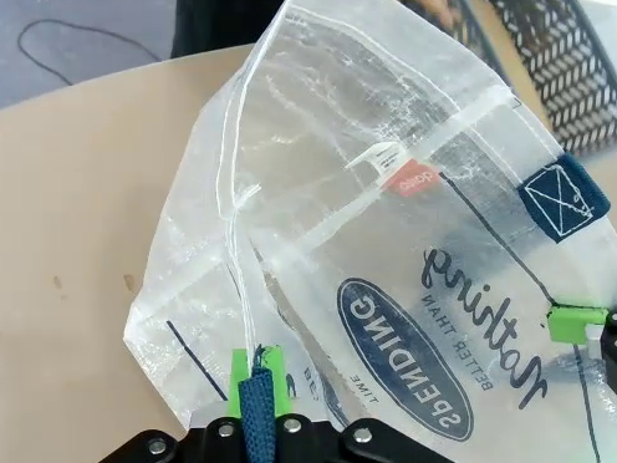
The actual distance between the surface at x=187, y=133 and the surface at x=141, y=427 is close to 10.2 inches.
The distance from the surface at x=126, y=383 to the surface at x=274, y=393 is 10.0 inches.
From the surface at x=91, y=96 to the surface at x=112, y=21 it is 52.0 inches.
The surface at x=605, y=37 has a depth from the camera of 44.3 inches.
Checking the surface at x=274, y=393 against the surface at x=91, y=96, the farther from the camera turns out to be the surface at x=91, y=96.
